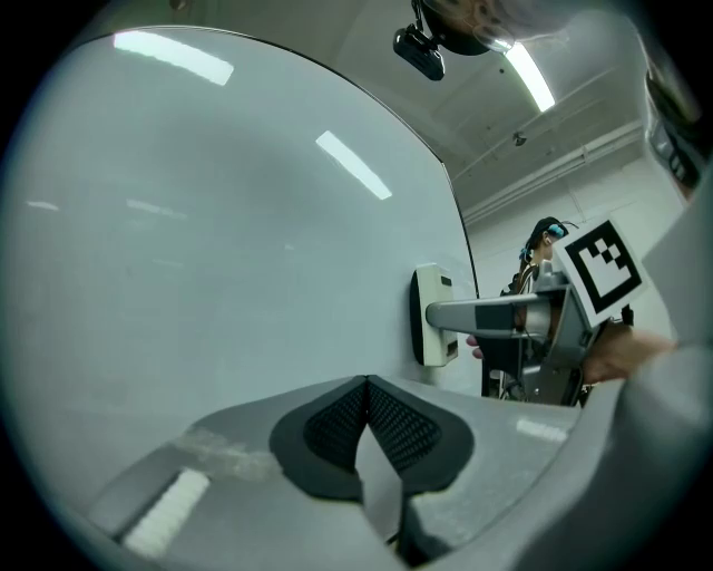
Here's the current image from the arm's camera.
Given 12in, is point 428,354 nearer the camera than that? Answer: yep
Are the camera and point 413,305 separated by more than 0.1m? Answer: yep
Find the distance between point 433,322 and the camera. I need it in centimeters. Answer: Point 433,322 has a depth from the camera of 16.0cm.
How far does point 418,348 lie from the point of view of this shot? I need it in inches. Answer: Point 418,348 is at a depth of 7.8in.
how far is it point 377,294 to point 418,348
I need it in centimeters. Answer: Straight-line distance, point 377,294 to point 418,348: 9.0cm.
